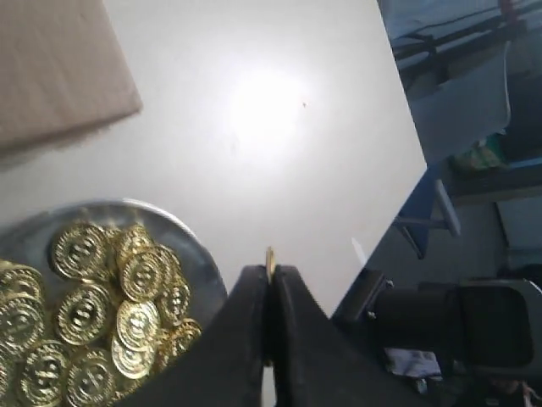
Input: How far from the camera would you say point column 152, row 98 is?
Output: Its depth is about 33.3 cm.
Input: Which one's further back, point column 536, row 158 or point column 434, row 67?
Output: Point column 536, row 158 is deeper.
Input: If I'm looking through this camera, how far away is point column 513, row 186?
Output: Maybe 287.3 cm.
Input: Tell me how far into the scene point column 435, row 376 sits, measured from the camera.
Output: The camera is 45.9 cm from point column 435, row 376.
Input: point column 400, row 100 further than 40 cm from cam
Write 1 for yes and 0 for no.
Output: 1
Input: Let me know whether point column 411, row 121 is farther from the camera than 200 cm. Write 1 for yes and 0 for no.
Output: 0
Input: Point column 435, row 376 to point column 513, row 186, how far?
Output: Just about 284.1 cm.
